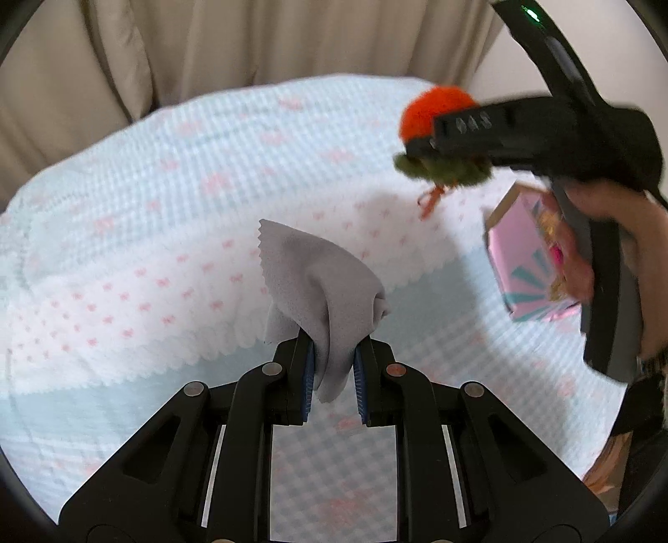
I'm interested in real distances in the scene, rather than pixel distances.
point [191, 457] → point [315, 419] length: 20.0cm.
point [158, 268] distance from viewpoint: 26.0cm.
direct distance point [507, 359]–point [150, 373]: 42.0cm.
distance from point [191, 373] to point [226, 79]: 65.2cm.
distance camera to point [507, 359]: 25.9cm.
measured depth of point [191, 373]: 21.1cm.
